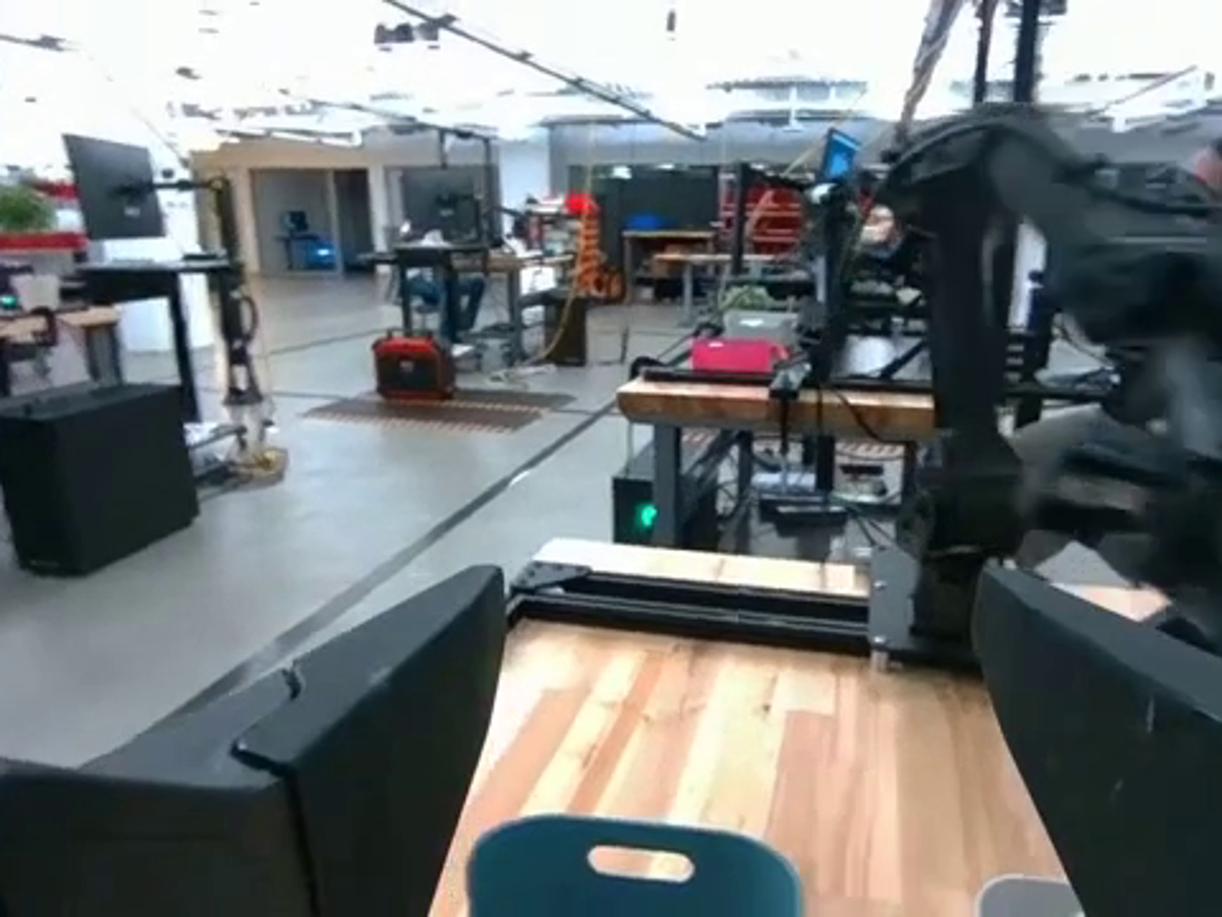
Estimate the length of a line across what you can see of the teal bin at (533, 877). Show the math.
True span ≈ 14.2 cm
Opposite edges: (469, 866), (793, 866)
Apparent span = 793 - 469 = 324 px
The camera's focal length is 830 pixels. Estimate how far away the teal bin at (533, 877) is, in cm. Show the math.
Depth = focal length * true span / apparent span = 830 * 14.2 / 324 = 36.4 cm
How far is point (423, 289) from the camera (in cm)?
566.8
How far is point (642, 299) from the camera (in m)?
5.67
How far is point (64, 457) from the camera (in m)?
2.75
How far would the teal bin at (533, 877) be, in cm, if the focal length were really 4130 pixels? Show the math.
Depth = focal length * true span / apparent span = 4130 * 14.2 / 324 = 181.0 cm
